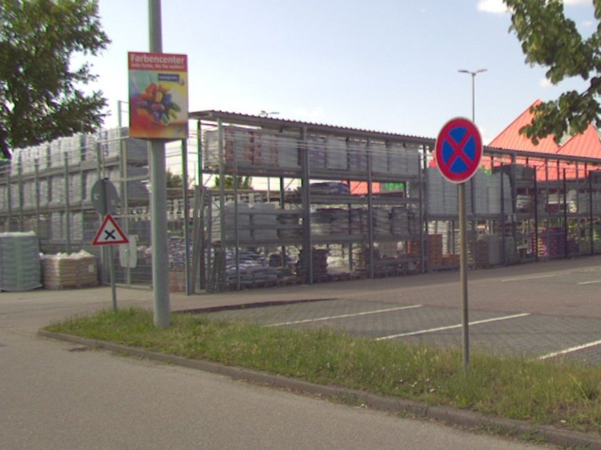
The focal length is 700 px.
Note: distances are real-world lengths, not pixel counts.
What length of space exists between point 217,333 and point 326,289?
9939mm

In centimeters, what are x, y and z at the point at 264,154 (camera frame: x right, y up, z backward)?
(-96, 194, -2008)

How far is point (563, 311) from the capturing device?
40.0ft

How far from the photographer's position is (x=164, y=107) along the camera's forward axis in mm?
10565

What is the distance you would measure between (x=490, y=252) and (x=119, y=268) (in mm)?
13506

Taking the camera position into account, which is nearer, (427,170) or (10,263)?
(10,263)

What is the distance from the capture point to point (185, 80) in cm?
1064

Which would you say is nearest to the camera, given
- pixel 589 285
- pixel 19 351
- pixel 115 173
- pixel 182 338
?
pixel 182 338

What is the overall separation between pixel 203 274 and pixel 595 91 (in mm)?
15746

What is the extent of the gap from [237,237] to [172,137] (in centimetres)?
876

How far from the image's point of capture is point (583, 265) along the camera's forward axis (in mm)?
27371

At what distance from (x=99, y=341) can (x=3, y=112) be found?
52.7 meters

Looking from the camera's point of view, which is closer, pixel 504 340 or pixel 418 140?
pixel 504 340

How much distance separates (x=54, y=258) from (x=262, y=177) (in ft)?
21.2

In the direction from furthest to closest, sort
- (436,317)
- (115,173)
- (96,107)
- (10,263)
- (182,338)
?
(96,107) → (115,173) → (10,263) → (436,317) → (182,338)

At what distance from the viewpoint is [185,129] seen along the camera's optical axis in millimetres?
10607

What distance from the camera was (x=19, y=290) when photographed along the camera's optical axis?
21733 millimetres

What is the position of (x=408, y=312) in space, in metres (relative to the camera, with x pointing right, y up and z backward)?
(2.03, -1.60, -12.93)

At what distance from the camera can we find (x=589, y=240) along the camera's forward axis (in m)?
34.0

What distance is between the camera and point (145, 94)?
34.7 feet

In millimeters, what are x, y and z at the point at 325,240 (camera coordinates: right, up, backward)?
(812, -441, -21286)

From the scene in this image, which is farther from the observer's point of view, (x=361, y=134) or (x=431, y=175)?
(x=431, y=175)

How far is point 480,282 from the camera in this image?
2034 cm
